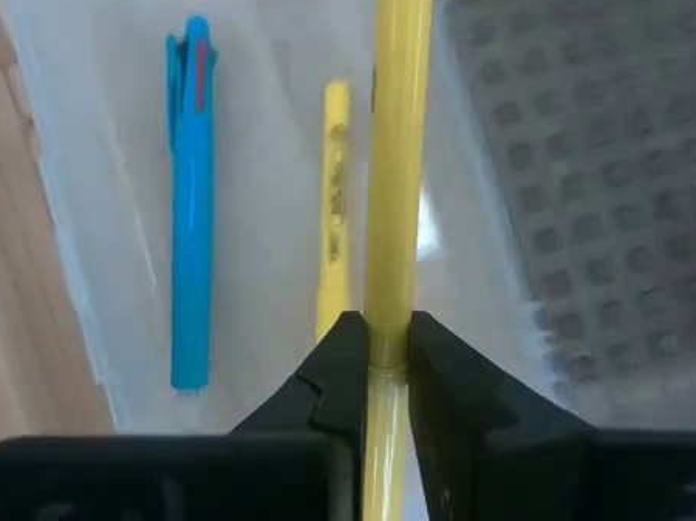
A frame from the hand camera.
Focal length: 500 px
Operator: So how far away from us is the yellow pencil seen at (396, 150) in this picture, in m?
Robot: I'd estimate 0.090 m.
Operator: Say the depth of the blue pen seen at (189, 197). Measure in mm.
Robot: Around 178 mm.
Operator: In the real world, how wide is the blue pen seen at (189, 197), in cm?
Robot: I'd estimate 1.5 cm.
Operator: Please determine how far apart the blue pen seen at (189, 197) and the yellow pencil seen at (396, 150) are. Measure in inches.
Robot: Around 4.2 in, point to point.
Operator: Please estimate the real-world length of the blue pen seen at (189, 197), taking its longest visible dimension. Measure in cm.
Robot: 13.5 cm.
